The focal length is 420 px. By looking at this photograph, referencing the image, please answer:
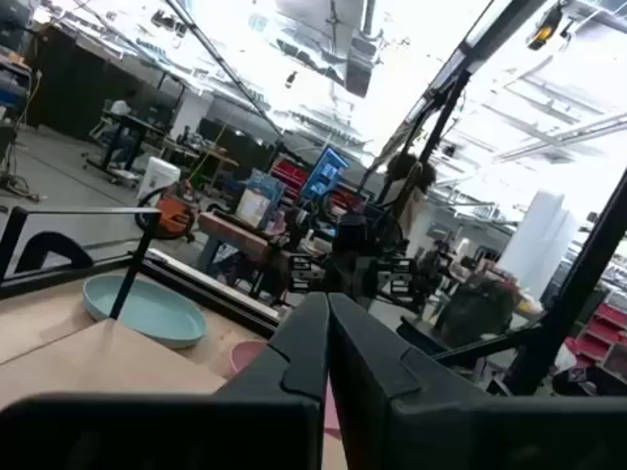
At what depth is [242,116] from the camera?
493.6 cm

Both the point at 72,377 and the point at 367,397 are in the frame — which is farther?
the point at 72,377

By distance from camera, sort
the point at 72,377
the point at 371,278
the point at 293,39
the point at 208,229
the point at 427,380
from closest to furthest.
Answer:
the point at 427,380
the point at 72,377
the point at 371,278
the point at 208,229
the point at 293,39

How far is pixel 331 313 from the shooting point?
0.09 m

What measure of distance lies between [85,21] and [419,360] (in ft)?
19.61

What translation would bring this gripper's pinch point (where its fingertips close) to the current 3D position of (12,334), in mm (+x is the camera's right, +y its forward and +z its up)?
(-319, 312, -84)

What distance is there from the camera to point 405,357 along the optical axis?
0.231 ft

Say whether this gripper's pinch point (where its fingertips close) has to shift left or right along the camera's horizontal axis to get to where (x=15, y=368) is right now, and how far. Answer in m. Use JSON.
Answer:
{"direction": "left", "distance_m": 0.232}

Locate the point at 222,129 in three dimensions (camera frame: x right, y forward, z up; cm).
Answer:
(-106.5, 489.7, 122.7)

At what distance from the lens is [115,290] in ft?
2.09

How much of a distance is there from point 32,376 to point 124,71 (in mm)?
5395

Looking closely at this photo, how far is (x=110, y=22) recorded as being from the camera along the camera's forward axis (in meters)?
4.79

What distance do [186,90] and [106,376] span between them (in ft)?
16.77

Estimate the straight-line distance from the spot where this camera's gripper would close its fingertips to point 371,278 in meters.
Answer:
0.52

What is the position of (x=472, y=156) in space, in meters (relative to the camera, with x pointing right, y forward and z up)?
(1.683, 4.585, 0.841)

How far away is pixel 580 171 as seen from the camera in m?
4.24

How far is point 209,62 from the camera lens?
4.87 m

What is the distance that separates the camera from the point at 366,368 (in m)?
0.07

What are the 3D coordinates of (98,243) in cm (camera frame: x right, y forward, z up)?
(-172.5, 329.7, -6.8)

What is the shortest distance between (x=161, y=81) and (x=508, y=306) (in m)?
4.36

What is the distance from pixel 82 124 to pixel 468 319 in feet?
15.46

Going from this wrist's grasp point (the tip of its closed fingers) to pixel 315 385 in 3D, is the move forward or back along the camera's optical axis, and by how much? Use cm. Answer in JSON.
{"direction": "back", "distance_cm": 5.0}

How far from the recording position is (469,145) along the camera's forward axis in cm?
456.6

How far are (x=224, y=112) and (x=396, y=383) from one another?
17.081 feet

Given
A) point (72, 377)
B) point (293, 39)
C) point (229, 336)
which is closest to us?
point (72, 377)

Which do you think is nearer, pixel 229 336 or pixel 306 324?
pixel 306 324
